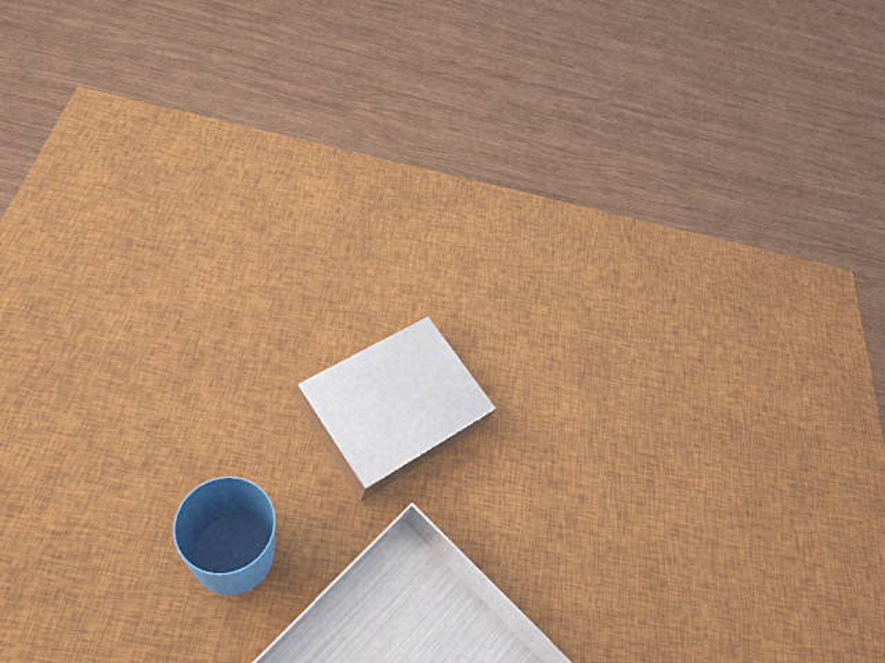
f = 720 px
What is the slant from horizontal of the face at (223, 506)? 88°
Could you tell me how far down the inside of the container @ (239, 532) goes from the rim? 0.098 m
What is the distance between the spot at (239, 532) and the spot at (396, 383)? 0.183 m
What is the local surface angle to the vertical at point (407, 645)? 90°
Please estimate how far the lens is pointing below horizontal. 59°
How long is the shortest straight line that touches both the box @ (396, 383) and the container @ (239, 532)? 0.078 m
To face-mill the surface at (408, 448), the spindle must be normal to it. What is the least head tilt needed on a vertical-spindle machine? 0°
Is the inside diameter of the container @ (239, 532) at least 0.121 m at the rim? no
